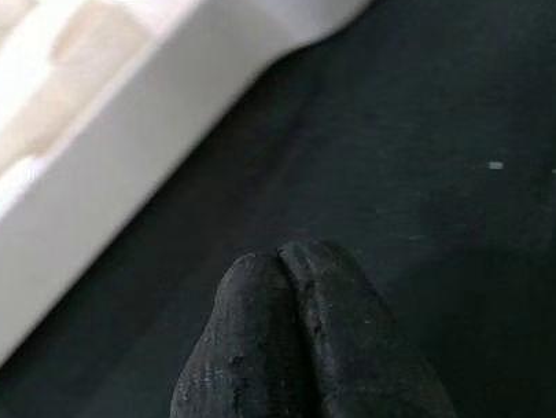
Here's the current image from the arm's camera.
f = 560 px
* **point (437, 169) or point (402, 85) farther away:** Point (402, 85)
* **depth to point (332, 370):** 0.06 m
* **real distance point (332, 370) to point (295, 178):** 0.09 m
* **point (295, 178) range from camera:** 0.15 m
